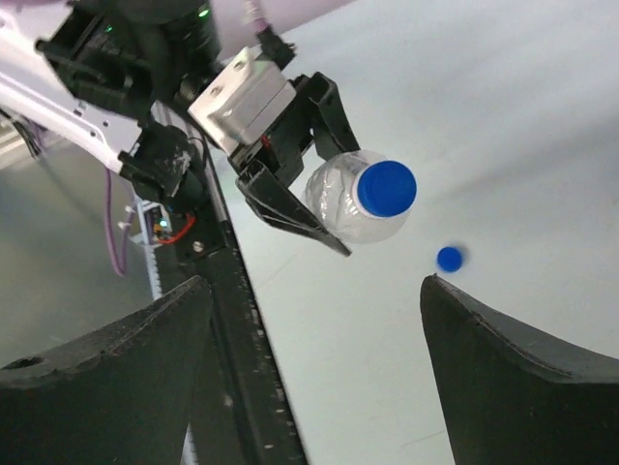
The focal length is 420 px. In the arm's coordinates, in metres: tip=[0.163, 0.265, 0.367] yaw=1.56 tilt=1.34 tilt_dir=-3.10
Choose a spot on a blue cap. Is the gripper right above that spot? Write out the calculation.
Blue cap: pixel (388, 186)
Going straight down, the gripper lands at: (390, 386)
Error right in the picture ~ 0.028 m
Error up in the picture ~ 0.067 m
Picture right, in the arm's axes = (cos(yaw), sin(yaw)) = (cos(1.56), sin(1.56)) = (0.011, 1.000)
Picture up, in the arm's axes = (-sin(yaw), cos(yaw)) = (-1.000, 0.011)
Move = error right * picture right + error up * picture up = 0.028 * (0.011, 1.000) + 0.067 * (-1.000, 0.011) = (-0.067, 0.029) m
Goal = tip + move = (0.163, 0.265) + (-0.067, 0.029) = (0.096, 0.294) m
Length of the move = sqrt((-0.067)**2 + 0.029**2) = 0.073 m
Lined up (within 0.02 m)? 0.073 >= 0.02, so no
